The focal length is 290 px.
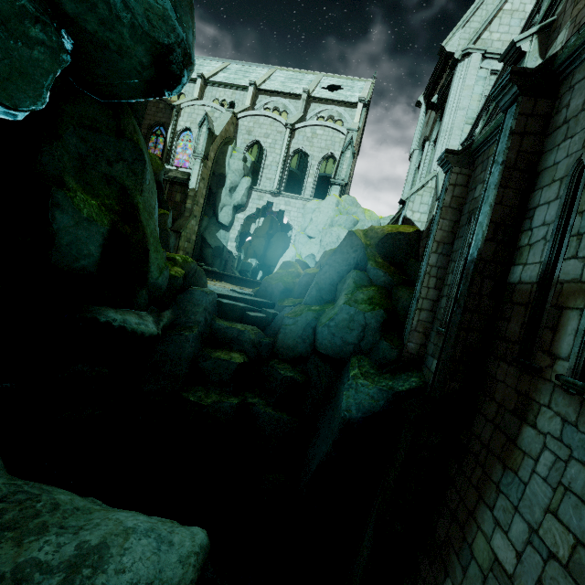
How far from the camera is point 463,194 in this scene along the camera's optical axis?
827cm

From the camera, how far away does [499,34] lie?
1280cm

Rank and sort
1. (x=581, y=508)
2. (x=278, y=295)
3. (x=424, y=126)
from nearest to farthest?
(x=581, y=508) < (x=278, y=295) < (x=424, y=126)

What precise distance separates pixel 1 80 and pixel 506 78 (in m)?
8.92

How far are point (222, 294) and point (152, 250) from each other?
398cm

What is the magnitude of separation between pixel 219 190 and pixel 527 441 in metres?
28.0

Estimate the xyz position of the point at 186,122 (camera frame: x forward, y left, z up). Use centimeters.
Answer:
(2939, 1061, 1704)

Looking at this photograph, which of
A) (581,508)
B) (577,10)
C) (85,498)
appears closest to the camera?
(581,508)

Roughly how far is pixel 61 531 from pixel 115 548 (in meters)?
0.77

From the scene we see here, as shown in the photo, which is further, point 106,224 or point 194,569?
point 106,224

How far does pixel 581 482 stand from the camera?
3.06 m

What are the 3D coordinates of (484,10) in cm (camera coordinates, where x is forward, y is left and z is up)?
(1590, -1046, 1533)

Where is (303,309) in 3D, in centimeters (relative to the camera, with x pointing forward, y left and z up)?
(1090, -43, -63)

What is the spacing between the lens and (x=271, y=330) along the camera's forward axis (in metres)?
11.7

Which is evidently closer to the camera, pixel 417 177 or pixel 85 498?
pixel 85 498

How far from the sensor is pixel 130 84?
711cm

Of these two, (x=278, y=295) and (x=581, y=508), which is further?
(x=278, y=295)

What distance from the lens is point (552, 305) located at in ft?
13.3

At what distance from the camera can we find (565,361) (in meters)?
3.64

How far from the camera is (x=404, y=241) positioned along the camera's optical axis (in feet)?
36.8

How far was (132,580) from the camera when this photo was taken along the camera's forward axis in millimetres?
3326

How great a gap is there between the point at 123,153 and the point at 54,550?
8900mm

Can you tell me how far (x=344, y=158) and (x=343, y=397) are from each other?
19.9m
